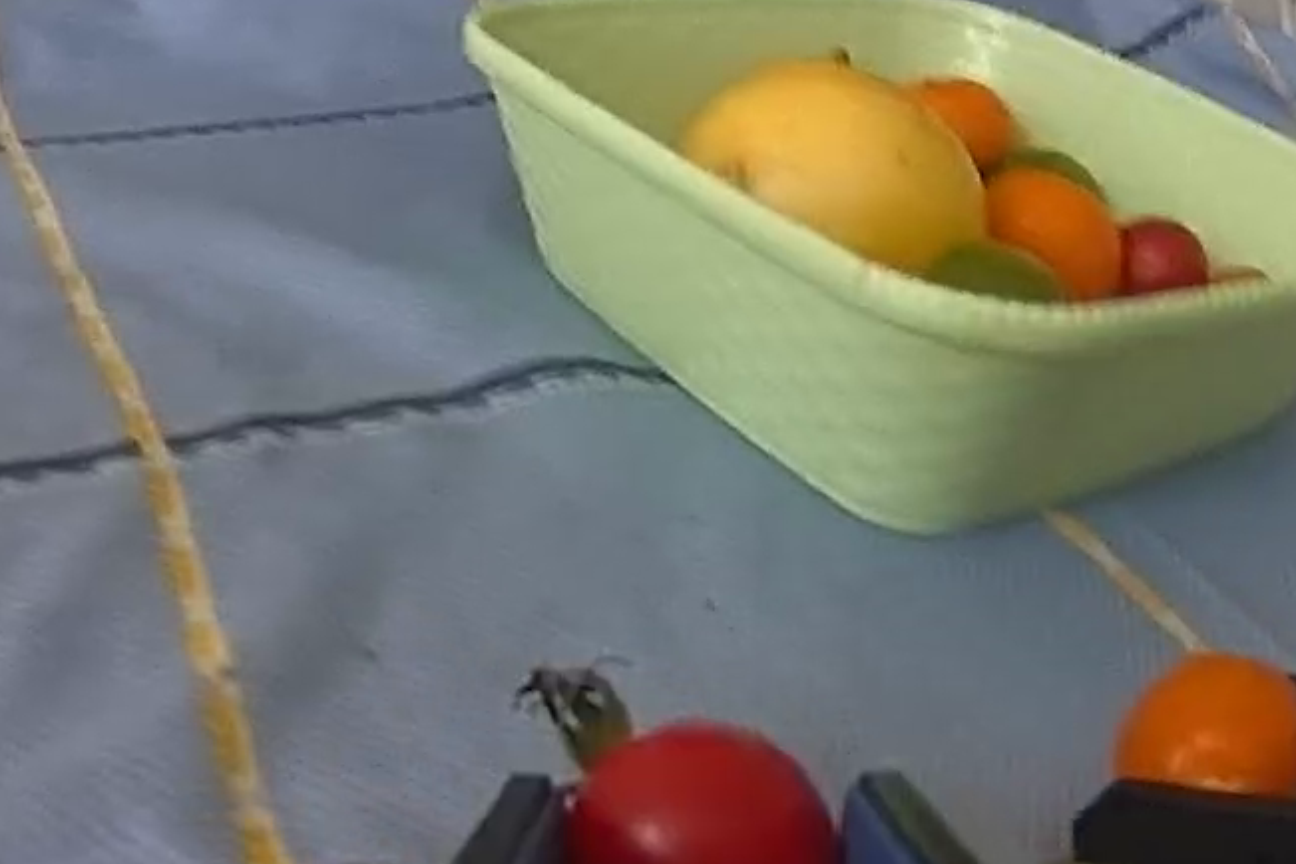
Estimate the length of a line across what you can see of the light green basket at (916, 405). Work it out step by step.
True size ≈ 18.7 cm
Edge pixels: (466, 41), (1268, 417)
Size in pixels = sqrt((1268 - 466)^2 + (417 - 41)^2) = 886 px
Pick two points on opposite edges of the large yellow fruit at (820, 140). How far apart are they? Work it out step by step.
True size ≈ 5.5 cm
Edge pixels: (723, 90), (979, 222)
Size in pixels = sqrt((979 - 723)^2 + (222 - 90)^2) = 288 px
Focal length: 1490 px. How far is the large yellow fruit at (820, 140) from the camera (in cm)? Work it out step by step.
Depth = focal length * true size / size in pixels = 1490 * 5.5 / 288 = 28.5 cm
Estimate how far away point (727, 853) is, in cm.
14.6
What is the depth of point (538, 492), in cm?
25.5
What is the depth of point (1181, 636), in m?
0.254
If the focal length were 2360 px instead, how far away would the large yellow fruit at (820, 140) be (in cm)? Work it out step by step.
Depth = focal length * true size / size in pixels = 2360 * 5.5 / 288 = 45.1 cm
